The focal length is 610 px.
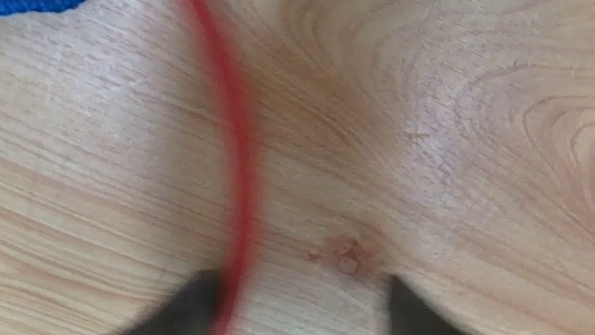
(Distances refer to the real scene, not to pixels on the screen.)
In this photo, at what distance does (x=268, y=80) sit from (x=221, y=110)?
1.3 centimetres

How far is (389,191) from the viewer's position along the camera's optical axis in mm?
145

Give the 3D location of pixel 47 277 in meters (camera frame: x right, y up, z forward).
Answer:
(-0.062, -0.027, 0.148)

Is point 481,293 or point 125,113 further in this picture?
point 481,293

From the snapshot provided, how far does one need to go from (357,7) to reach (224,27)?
28 mm

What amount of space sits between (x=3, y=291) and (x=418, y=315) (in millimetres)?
104

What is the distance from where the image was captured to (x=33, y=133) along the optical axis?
0.442 feet

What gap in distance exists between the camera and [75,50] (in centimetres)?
12.9

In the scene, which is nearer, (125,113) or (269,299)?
(125,113)

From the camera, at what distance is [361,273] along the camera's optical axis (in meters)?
0.153

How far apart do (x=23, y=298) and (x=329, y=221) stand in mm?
79

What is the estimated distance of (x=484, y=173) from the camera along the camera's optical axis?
0.144 metres

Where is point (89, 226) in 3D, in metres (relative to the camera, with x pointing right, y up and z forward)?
(-0.050, -0.014, 0.144)

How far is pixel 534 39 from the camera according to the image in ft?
0.437

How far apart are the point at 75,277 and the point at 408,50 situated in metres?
0.096

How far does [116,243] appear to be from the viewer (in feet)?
0.479

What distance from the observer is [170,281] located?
151 millimetres

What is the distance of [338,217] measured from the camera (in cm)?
14.7

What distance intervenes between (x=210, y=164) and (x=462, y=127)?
2.29 inches

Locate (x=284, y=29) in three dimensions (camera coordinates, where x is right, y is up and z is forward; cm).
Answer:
(-0.3, 2.9, 13.0)

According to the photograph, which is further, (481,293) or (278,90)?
(481,293)
